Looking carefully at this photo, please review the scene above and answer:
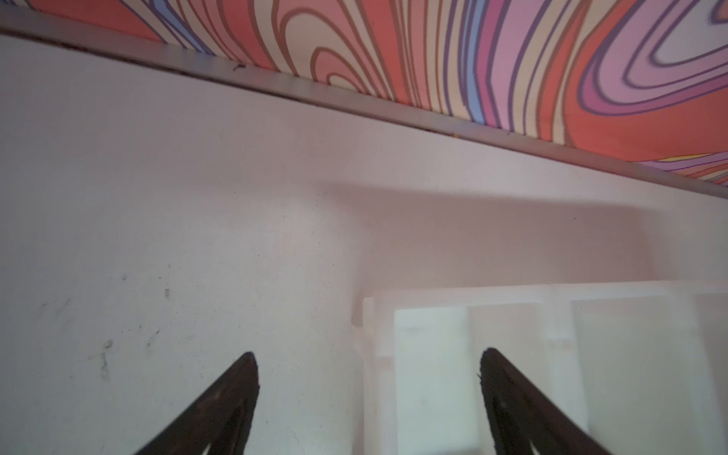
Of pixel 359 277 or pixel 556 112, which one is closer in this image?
pixel 359 277

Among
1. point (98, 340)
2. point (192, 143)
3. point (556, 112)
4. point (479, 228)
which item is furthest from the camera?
point (556, 112)

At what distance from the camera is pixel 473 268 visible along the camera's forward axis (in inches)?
9.55

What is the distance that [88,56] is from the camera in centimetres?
20.0

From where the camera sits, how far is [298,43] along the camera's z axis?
0.225 m

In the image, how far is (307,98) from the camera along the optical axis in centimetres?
25.3

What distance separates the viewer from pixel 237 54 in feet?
0.782

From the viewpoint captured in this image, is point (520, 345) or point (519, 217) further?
point (519, 217)

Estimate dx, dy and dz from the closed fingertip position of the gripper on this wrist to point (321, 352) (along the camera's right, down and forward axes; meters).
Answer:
(-0.034, 0.044, 0.106)

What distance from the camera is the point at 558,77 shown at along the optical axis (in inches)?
9.53

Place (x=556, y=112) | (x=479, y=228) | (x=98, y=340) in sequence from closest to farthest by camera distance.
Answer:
1. (x=98, y=340)
2. (x=479, y=228)
3. (x=556, y=112)

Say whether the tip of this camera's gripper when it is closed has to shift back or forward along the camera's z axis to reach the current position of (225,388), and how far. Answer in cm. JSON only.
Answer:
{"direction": "back", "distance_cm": 2.0}

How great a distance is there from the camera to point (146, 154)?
7.77 inches

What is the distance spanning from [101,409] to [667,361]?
40.2 centimetres

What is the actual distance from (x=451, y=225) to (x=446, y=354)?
10.8 centimetres

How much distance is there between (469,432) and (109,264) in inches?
11.77

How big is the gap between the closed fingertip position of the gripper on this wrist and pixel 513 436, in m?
0.050

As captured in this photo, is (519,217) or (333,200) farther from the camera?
(519,217)

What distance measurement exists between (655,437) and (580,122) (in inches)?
11.17

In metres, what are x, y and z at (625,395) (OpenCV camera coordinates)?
(0.224, 0.139, 0.220)

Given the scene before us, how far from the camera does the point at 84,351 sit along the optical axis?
0.549 ft

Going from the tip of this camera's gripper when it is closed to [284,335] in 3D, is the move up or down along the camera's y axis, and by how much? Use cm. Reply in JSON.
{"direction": "down", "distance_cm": 3.0}

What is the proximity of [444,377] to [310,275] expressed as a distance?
137mm

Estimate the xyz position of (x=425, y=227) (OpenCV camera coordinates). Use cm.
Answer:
(5.6, 0.4, 24.0)

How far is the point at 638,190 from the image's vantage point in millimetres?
323

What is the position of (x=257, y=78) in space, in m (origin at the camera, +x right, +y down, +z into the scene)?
(-0.105, -0.130, 0.245)

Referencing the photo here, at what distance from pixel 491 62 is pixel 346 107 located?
14.0 cm
